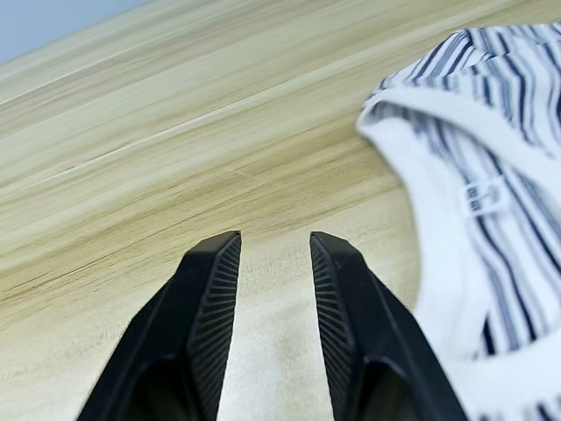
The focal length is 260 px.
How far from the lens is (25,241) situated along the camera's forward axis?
0.626 ft

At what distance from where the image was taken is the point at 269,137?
19.8 cm

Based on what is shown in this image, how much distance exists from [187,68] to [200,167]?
17.7 centimetres

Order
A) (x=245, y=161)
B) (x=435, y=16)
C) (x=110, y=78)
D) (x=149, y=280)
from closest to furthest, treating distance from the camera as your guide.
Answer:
(x=149, y=280)
(x=245, y=161)
(x=435, y=16)
(x=110, y=78)

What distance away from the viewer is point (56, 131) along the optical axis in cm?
28.4

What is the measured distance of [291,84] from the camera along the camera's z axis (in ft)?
0.765

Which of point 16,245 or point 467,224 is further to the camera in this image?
point 16,245

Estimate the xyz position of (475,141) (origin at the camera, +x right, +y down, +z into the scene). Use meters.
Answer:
(0.108, -0.047, 0.149)

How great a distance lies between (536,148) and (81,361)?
10.03 inches

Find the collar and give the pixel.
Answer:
[438, 220]

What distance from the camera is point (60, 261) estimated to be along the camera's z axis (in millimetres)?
171

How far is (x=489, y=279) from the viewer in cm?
10.8

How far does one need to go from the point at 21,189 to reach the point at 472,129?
1.143 feet

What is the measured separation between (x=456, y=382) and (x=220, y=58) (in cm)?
34.3

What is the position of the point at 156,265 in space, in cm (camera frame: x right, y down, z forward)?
(-7.3, 2.3, 15.4)

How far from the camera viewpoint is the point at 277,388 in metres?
0.104

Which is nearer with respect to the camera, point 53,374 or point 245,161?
point 53,374

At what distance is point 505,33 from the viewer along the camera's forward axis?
7.99 inches
